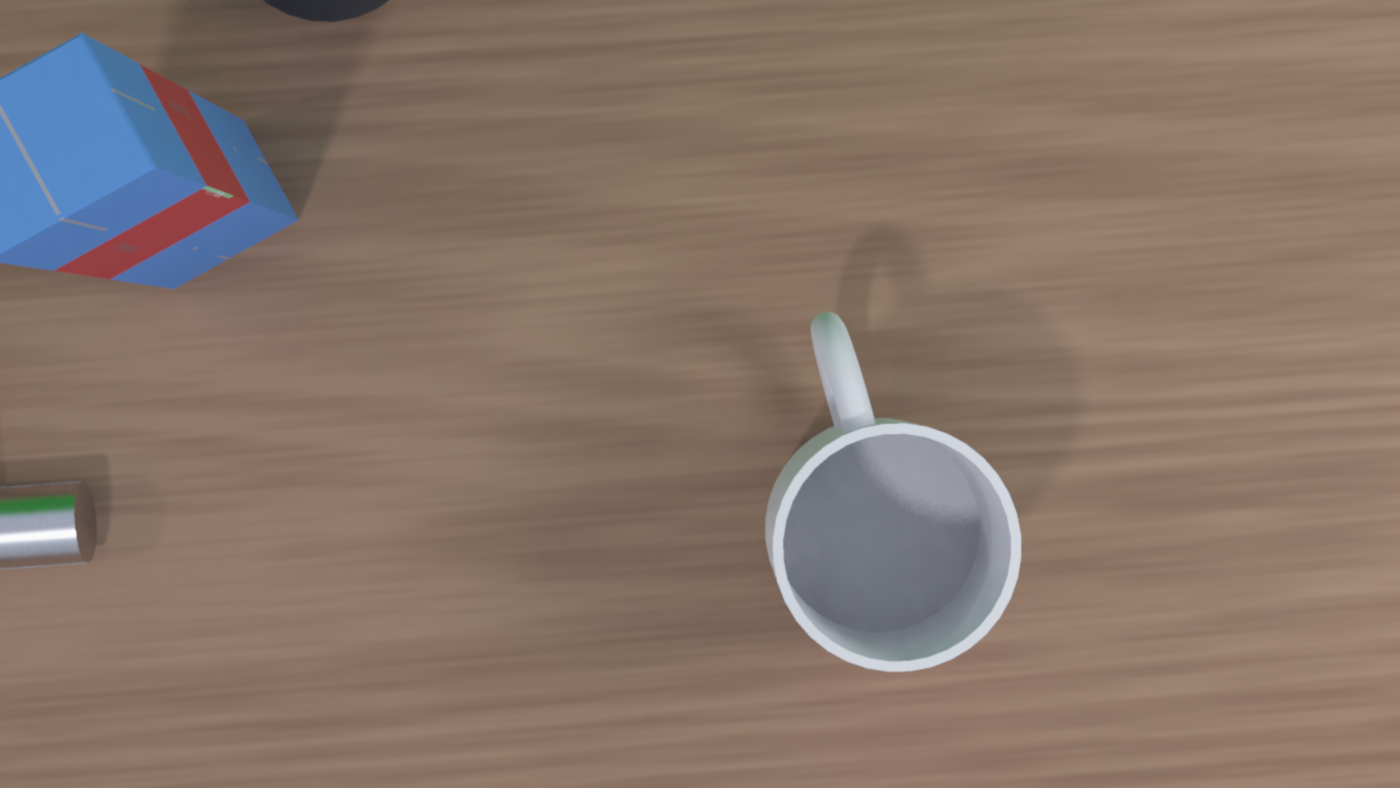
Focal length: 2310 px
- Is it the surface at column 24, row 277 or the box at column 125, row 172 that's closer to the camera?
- The box at column 125, row 172
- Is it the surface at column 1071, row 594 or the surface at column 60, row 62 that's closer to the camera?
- The surface at column 60, row 62
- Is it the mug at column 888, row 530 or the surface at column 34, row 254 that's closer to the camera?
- The surface at column 34, row 254
